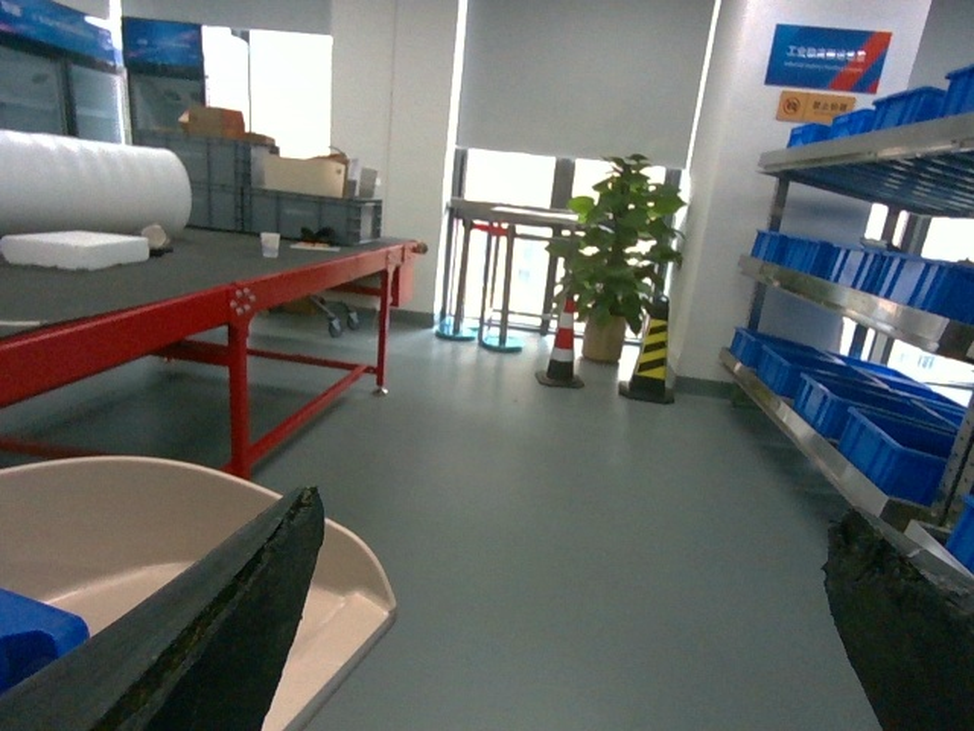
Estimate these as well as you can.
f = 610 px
Prompt: Gripper-to-tray located at (139, 533) alignment offset, please. Answer in a sentence.
Response: For the TCP to aim directly at the tray located at (139, 533), the required in-plane correction is 18.0cm left and 13.7cm down.

Prompt: How far should the end effector advance along its axis to be level with the tray located at (139, 533)? Answer in a sentence.
Response: For the fingertips to be even with the tray located at (139, 533), the arm must advance 13.0cm.

